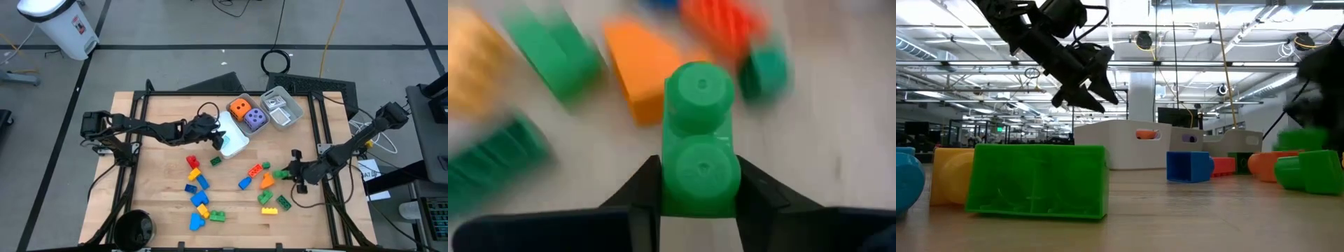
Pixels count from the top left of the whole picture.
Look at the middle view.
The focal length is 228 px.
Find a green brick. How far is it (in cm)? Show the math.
Location: (700, 133)
Opposite edges: (701, 63), (701, 217)
Size in the image = 217 - 63 = 154 px
Physical size: about 5.9 cm
Depth = focal length * physical size / size in the image = 228 * 5.9 / 154 = 8.7 cm
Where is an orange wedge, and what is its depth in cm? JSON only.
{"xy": [644, 66], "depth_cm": 13.6}
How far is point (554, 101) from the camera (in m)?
0.162
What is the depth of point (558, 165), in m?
0.145
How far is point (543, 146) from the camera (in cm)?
13.2
